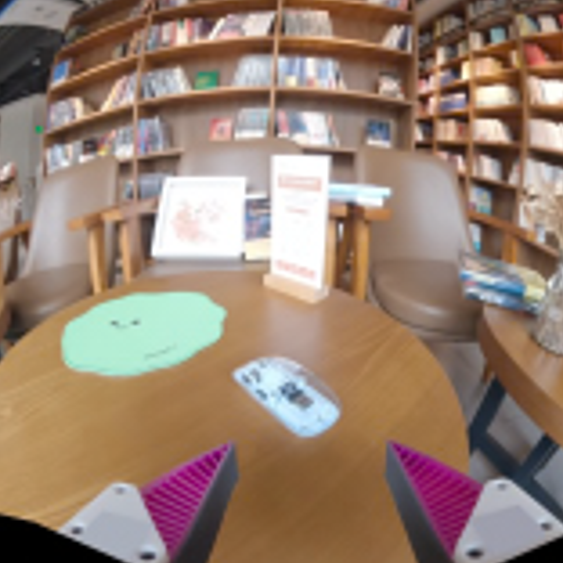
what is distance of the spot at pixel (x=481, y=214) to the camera 1134 millimetres.
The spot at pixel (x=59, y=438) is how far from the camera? 214 millimetres.
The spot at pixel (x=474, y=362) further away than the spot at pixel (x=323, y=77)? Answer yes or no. No.
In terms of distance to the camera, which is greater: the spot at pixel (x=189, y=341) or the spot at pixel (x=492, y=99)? The spot at pixel (x=492, y=99).
